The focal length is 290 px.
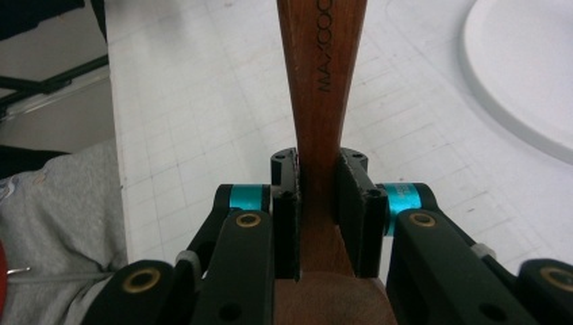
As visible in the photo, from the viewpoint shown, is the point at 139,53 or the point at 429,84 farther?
the point at 139,53

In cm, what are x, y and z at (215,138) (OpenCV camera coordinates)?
(-5.9, -1.9, 24.5)

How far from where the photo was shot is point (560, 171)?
18.2 centimetres

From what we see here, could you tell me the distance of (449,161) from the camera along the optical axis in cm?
19.8

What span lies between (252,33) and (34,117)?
57.76 inches

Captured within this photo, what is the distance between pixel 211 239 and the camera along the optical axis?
0.07 meters

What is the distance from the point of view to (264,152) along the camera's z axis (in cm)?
23.0

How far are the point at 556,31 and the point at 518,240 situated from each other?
0.537 feet

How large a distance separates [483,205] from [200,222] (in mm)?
188

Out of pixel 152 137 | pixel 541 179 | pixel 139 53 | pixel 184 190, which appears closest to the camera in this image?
pixel 541 179

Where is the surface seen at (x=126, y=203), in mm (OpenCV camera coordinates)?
(-127, 33, 233)

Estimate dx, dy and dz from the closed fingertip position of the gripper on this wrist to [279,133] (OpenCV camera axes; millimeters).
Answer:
(-15, -29, 123)

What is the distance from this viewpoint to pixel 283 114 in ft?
0.80

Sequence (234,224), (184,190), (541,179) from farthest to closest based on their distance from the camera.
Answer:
(184,190) → (541,179) → (234,224)

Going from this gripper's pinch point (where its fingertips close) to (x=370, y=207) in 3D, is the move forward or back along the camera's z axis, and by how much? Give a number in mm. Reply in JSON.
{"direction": "back", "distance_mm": 41}

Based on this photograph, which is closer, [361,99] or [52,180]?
[361,99]

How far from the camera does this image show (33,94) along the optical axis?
1.35 m

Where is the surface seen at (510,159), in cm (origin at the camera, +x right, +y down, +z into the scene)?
(14.7, -0.2, 19.1)

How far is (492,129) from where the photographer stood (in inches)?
8.00

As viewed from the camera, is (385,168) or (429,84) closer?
(385,168)

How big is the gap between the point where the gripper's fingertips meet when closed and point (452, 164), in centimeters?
13.3

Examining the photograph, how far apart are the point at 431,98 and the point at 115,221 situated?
0.39m

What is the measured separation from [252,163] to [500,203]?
6.60 inches

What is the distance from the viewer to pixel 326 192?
0.09 meters

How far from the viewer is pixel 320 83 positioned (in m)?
0.08

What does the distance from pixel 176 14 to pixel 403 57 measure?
260mm

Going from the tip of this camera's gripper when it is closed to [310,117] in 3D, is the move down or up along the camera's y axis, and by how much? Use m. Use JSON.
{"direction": "up", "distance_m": 0.019}
